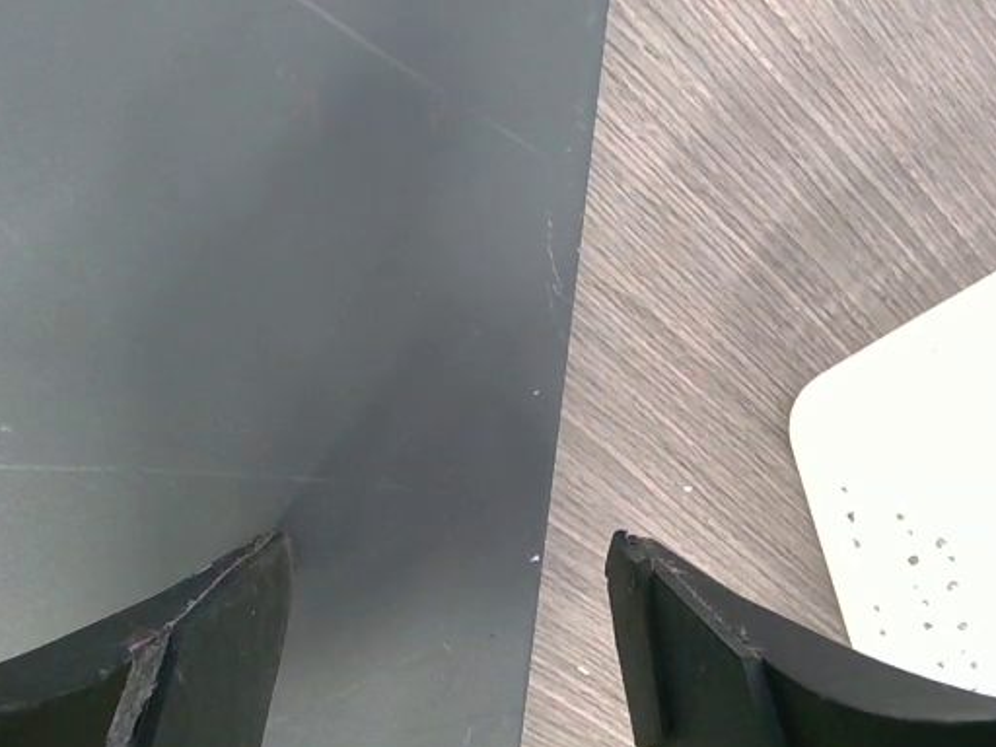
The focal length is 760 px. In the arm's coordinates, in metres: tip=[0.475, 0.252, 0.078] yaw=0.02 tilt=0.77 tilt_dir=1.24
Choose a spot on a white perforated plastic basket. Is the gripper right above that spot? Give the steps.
White perforated plastic basket: pixel (936, 444)
Going straight down, the gripper lands at: (426, 535)
Offset right in the picture ≈ 0.192 m
Offset up in the picture ≈ 0.006 m
Picture right, in the arm's axes = (cos(yaw), sin(yaw)) = (cos(0.02), sin(0.02)) = (1.000, 0.020)
Picture up, in the arm's axes = (-sin(yaw), cos(yaw)) = (-0.020, 1.000)
Move = offset right * picture right + offset up * picture up = 0.192 * (1.000, 0.020) + 0.006 * (-0.020, 1.000) = (0.192, 0.010) m
New position = tip + move = (0.475, 0.252) + (0.192, 0.010) = (0.667, 0.262) m
Length of the move = sqrt(0.192^2 + 0.010^2) = 0.192 m
Lined up (within 0.02 m)? 0.192 >= 0.02, so no
